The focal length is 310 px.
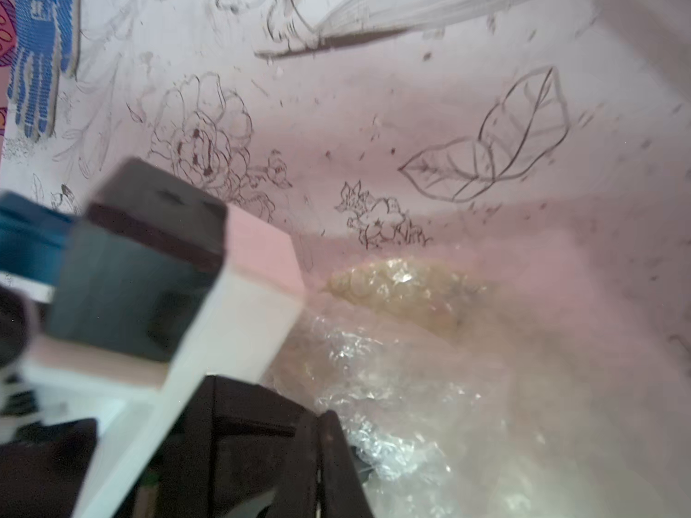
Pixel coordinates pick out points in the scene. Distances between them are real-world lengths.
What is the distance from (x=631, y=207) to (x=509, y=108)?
0.180ft

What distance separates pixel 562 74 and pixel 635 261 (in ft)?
0.229

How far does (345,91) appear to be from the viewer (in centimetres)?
16.3

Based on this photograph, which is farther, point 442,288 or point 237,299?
point 442,288

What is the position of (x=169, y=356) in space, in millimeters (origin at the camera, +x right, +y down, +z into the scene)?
(-38, 20, 64)

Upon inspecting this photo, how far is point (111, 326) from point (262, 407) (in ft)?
0.250

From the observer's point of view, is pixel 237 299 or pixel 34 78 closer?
pixel 237 299

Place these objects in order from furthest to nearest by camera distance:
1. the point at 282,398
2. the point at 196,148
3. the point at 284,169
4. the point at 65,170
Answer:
1. the point at 65,170
2. the point at 196,148
3. the point at 284,169
4. the point at 282,398

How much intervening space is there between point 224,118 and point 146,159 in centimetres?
8.8

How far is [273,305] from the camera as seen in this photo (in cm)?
6.6

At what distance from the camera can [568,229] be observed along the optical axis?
127 millimetres

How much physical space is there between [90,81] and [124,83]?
59mm

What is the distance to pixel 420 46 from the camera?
14.7cm

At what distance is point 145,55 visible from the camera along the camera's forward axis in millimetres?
233

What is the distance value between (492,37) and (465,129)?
3.6 centimetres

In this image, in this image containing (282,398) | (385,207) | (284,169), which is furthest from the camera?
(284,169)

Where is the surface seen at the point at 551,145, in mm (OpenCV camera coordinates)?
(79, -41, 128)

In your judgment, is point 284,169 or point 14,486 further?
point 284,169

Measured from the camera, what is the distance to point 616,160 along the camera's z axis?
121 mm

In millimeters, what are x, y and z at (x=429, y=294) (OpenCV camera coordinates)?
(38, 15, 147)

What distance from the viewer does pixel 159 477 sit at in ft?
0.289

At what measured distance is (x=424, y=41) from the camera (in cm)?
14.7

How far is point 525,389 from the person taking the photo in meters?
0.133
